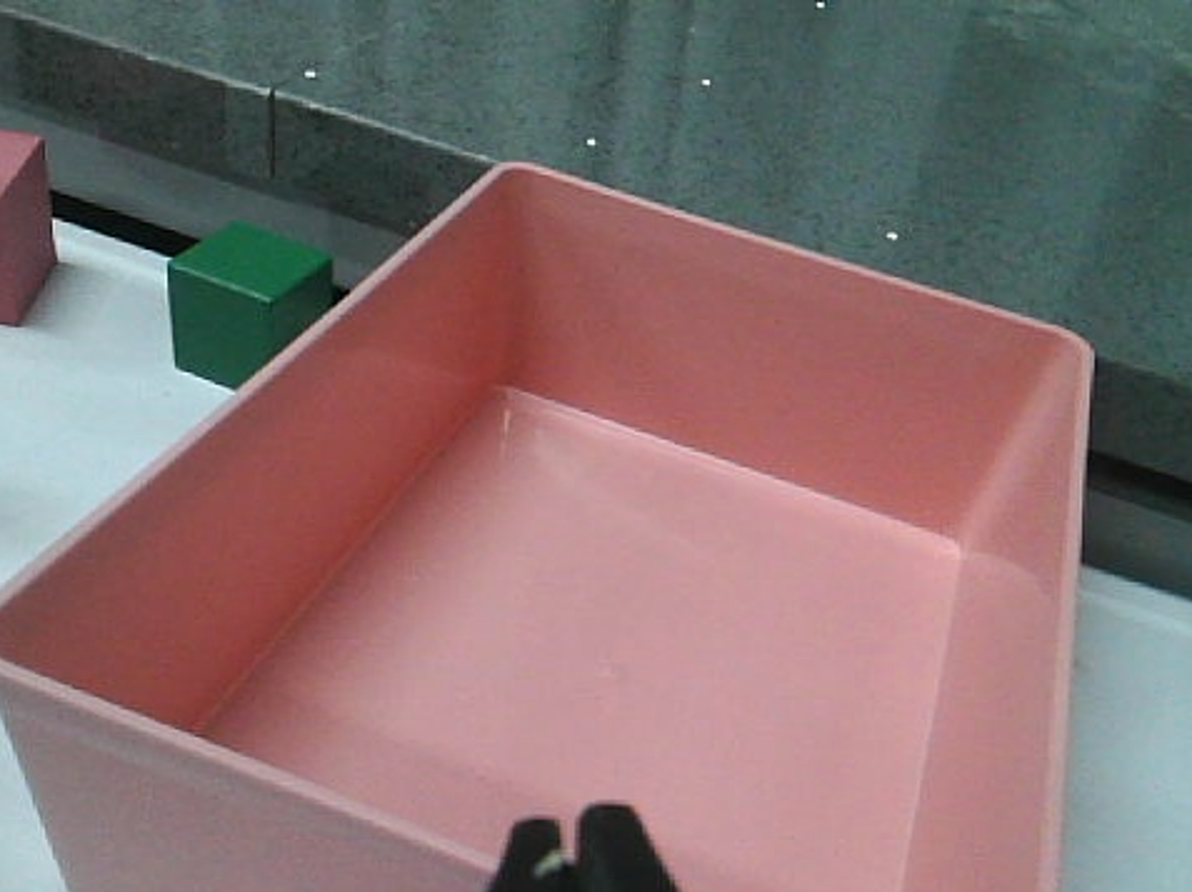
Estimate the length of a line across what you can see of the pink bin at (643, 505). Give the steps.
True size ≈ 24.6 cm
Edge pixels: (77, 529), (1066, 716)
Size in the image = √((1066 − 77)² + (716 − 529)²) = 1007 px
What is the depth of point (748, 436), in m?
0.52
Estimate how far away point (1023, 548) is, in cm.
41.0
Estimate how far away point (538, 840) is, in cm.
10.5
